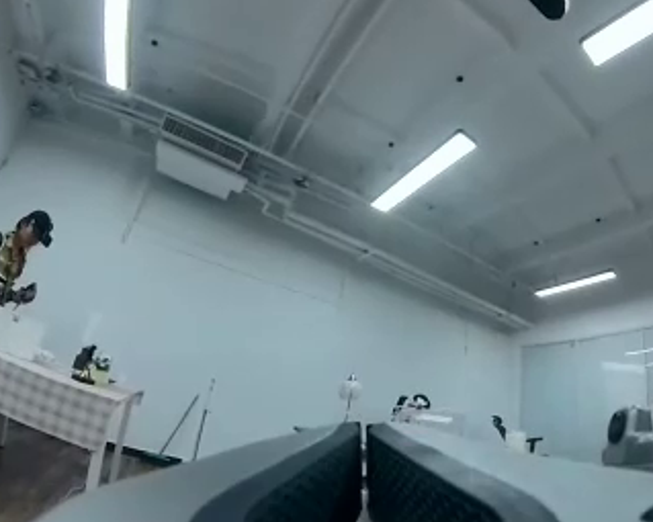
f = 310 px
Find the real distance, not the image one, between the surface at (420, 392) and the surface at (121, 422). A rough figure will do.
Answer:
My estimate is 3.6 metres.
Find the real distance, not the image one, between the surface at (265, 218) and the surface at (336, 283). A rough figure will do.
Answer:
My estimate is 1.2 metres.
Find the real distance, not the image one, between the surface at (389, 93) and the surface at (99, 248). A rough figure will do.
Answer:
My estimate is 3.3 metres.
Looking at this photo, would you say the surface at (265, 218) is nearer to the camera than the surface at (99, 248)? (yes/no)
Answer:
no
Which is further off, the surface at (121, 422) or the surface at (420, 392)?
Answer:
It would be the surface at (420, 392).
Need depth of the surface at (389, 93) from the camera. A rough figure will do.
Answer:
2.7 metres from the camera.
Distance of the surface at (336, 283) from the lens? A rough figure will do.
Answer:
The depth is 4.0 metres.
